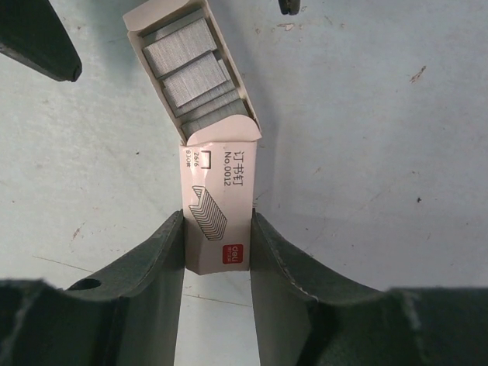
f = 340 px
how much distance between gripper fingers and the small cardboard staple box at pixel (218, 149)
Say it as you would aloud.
four centimetres

